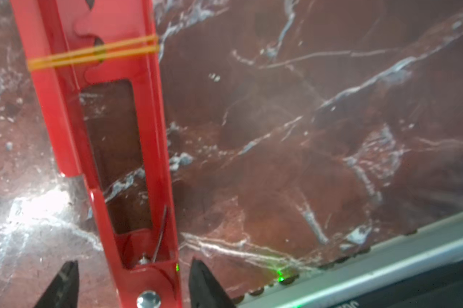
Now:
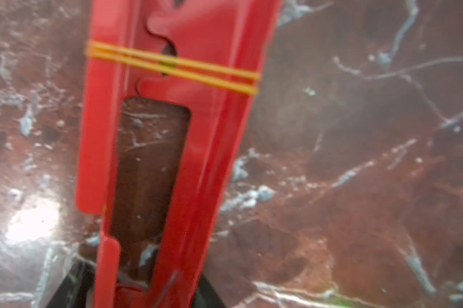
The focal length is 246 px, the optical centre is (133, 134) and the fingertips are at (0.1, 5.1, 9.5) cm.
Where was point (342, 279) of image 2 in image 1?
[252, 231]
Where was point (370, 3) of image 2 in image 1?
[257, 9]
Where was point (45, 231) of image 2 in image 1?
[10, 189]
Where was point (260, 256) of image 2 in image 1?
[185, 211]
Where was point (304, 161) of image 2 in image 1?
[215, 133]
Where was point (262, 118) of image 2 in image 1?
[180, 98]
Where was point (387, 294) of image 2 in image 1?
[290, 244]
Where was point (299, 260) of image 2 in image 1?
[217, 215]
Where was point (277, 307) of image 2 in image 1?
[202, 254]
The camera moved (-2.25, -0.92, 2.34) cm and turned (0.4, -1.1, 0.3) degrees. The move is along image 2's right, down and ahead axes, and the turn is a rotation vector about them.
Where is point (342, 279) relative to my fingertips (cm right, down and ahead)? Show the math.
In image 1: (252, 231)
Lens distortion: small
With the camera's turn undone = (252, 231) rotated by (-0.4, 1.1, -0.3) degrees = (259, 233)
Disparity in x = 259 - 342 = -83 px
Pixels from centre = 259 - 133 = 126 px
Depth = (focal length * move right - pixels from centre * move ahead) / disparity = (246 * (-2.25) - 126 * 2.34) / (-83) = (-553.5 - 294.84) / (-83) = -848.34 / (-83) = 10.2 cm
Right of the camera ≈ 8.7 cm
Down from the camera ≈ 5.7 cm
From the fingertips = (right, down, depth) - fingertips = (8.7, 5.7, 10.2) - (0.1, 5.1, 9.5) = (8.6, 0.6, 0.7) cm
Between the fingers? no
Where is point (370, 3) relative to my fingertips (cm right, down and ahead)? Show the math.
In image 1: (257, 9)
Lens distortion: small
With the camera's turn undone = (257, 9) rotated by (-0.4, 1.1, -0.3) degrees = (262, 9)
Disparity in x = 262 - 370 = -108 px
Pixels from centre = 262 - 133 = 129 px
Depth = (focal length * move right - pixels from centre * move ahead) / disparity = (246 * (-2.25) - 129 * 2.34) / (-108) = (-553.5 - 301.86) / (-108) = -855.36 / (-108) = 7.9 cm
Right of the camera ≈ 7.7 cm
Down from the camera ≈ -4.0 cm
From the fingertips = (right, down, depth) - fingertips = (7.7, -4.0, 7.9) - (0.1, 5.1, 9.5) = (7.6, -9.1, -1.6) cm
Between the fingers? no
